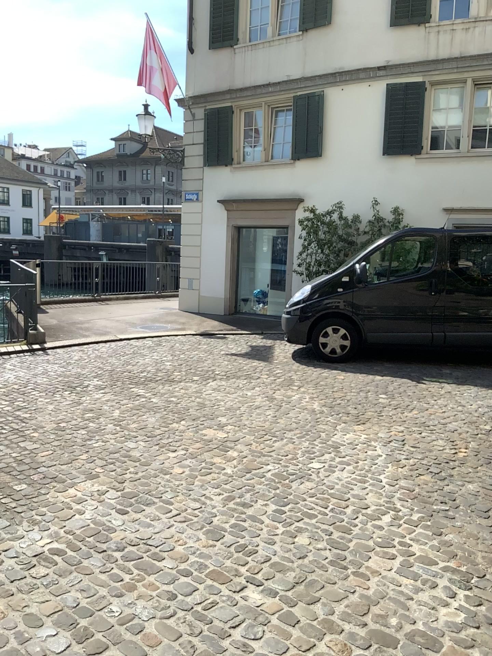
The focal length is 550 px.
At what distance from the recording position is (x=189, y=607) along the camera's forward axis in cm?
230

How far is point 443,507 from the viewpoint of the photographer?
3.31 metres

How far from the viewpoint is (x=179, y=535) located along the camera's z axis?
289 centimetres

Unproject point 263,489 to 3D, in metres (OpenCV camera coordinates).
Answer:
(0.11, 1.03, 3.47)

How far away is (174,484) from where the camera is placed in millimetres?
3531

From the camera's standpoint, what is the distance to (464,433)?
184 inches

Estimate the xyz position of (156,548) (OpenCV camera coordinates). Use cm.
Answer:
(-45, 111, 275)

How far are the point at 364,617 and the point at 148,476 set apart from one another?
179cm

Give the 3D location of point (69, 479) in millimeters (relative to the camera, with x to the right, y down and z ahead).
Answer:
(-1147, 988, 3547)

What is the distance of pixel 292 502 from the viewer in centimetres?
330

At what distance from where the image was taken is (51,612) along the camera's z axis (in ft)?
7.42

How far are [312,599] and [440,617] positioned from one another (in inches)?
20.7

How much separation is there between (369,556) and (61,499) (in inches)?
70.8

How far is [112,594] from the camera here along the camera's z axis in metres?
2.38

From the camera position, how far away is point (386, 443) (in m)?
4.37
